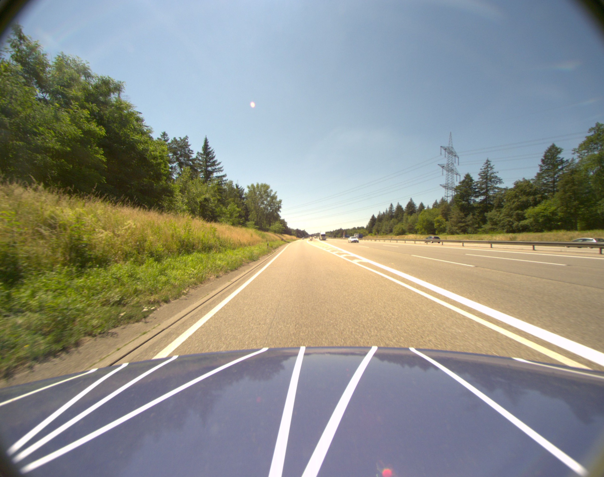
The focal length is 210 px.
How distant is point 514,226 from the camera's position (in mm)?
62034

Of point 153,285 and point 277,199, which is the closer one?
point 153,285

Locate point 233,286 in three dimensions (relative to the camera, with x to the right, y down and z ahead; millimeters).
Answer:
(-2518, 1644, 7633)

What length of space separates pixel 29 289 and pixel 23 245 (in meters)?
1.25

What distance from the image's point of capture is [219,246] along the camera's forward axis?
45.2ft

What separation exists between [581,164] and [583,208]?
17925mm

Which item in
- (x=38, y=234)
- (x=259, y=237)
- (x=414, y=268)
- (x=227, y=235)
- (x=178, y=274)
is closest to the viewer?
(x=38, y=234)

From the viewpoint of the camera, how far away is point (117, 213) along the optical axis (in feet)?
27.9

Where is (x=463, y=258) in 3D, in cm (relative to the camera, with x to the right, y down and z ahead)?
(1023, 110, 1352)

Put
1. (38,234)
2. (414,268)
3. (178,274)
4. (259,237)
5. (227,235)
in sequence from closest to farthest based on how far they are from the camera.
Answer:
(38,234) → (178,274) → (414,268) → (227,235) → (259,237)

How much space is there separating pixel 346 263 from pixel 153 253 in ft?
30.6

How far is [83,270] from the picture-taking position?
5121mm

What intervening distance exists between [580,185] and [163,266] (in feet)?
278

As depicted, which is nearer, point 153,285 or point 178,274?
point 153,285

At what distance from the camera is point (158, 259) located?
7720 millimetres

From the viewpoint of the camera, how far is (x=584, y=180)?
49.3 m

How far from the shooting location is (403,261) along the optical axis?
12648 mm

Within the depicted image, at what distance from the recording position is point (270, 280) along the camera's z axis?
8387mm

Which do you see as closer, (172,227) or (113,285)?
(113,285)

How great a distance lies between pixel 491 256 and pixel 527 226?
68357mm

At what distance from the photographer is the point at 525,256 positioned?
13195 mm

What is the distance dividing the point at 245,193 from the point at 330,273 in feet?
237

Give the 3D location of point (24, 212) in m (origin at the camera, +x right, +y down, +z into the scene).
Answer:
(-6.90, -0.71, 5.26)
